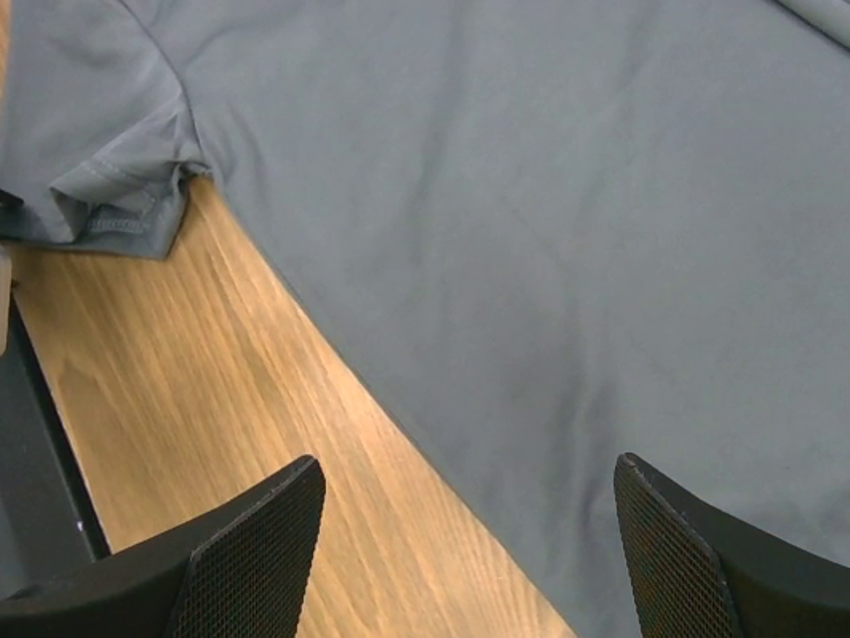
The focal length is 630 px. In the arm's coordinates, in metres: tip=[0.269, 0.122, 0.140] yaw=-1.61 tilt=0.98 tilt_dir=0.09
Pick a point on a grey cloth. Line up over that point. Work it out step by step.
Grey cloth: pixel (683, 232)
Going straight down, the gripper lands at: (529, 461)
Error right in the picture ~ 0.067 m
Error up in the picture ~ 0.097 m
Picture right, in the arm's axes = (cos(yaw), sin(yaw)) = (cos(-1.61), sin(-1.61)) = (-0.039, -0.999)
Picture up, in the arm's axes = (-sin(yaw), cos(yaw)) = (0.999, -0.039)
Move = error right * picture right + error up * picture up = 0.067 * (-0.039, -0.999) + 0.097 * (0.999, -0.039) = (0.094, -0.071) m
Goal = tip + move = (0.269, 0.122) + (0.094, -0.071) = (0.363, 0.051) m
Length of the move = sqrt(0.094**2 + (-0.071)**2) = 0.118 m
Lined up already (within 0.02 m)? 0.118 >= 0.02, so no
